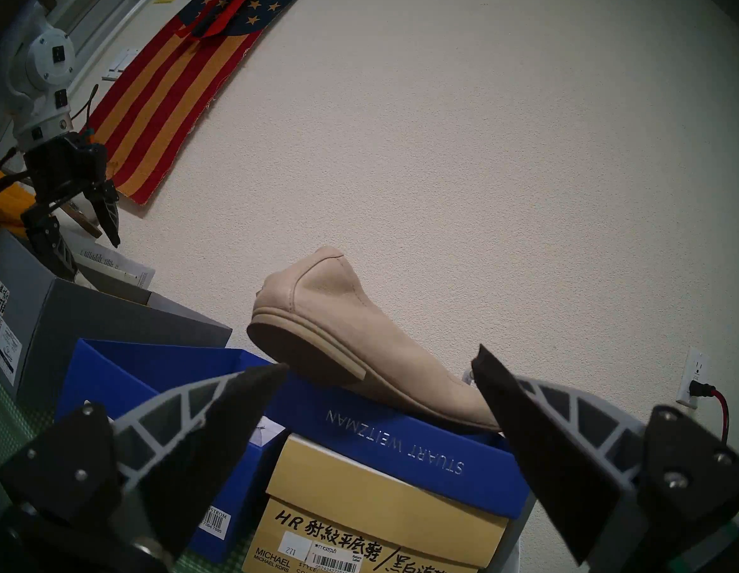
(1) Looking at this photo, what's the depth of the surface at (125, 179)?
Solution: 59.4 centimetres
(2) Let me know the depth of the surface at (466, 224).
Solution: 53.9 centimetres
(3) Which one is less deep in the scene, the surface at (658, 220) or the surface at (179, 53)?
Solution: the surface at (658, 220)
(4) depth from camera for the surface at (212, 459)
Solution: 7.3 centimetres
